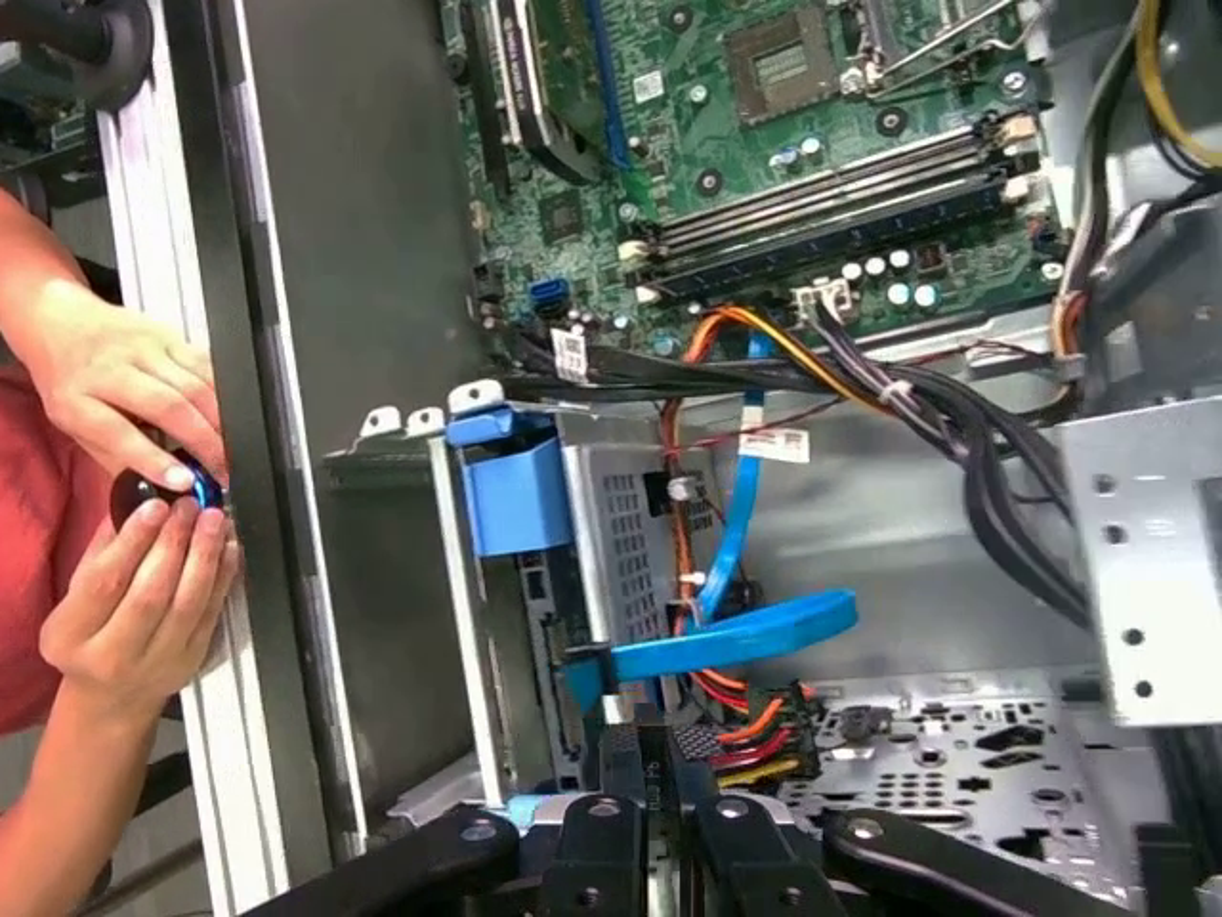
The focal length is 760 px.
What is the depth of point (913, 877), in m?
0.098
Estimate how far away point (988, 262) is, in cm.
28.4
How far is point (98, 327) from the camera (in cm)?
45.9
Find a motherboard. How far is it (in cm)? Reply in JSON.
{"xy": [676, 157], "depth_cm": 33.3}
